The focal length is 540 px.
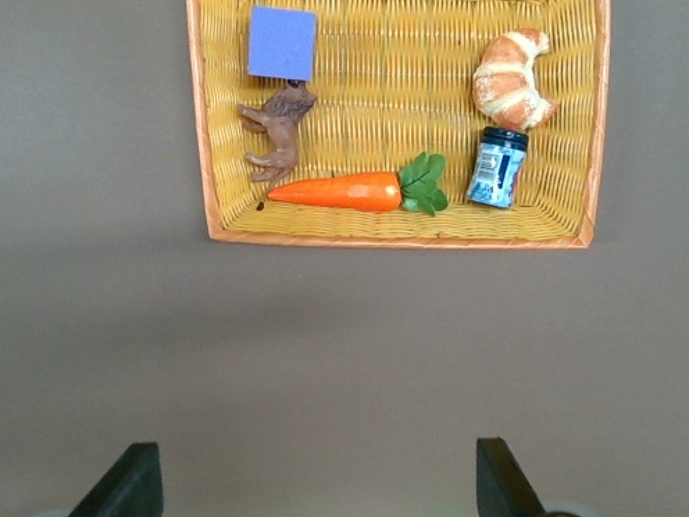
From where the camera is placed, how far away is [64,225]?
60.3 centimetres

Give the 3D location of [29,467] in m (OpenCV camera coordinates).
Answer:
(-0.386, 0.257, 0.666)

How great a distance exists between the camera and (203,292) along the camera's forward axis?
2.011 feet

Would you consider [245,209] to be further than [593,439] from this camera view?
No

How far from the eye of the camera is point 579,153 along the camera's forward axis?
53.8 centimetres

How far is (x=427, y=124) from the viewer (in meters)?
0.57

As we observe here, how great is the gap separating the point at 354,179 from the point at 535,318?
10.33 inches

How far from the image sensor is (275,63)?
19.79 inches

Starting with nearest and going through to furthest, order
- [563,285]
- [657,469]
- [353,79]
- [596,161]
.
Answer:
[596,161] → [353,79] → [563,285] → [657,469]

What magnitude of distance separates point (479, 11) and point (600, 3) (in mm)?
116

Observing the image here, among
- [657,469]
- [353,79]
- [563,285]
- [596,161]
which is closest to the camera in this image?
[596,161]

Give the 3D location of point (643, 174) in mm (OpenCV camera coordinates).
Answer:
(329, -92, 578)

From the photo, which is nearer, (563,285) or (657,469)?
(563,285)

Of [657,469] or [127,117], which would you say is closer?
[127,117]

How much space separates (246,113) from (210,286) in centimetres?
19.7

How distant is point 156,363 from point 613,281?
53.5cm

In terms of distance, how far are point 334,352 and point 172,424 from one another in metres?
0.21

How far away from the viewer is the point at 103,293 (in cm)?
61.6

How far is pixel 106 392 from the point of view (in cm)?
64.0

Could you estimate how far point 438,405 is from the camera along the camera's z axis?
63.6 cm

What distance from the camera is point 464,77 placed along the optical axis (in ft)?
1.84

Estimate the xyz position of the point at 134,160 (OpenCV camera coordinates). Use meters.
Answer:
(-0.229, -0.107, 0.587)

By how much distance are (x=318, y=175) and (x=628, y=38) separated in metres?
0.36
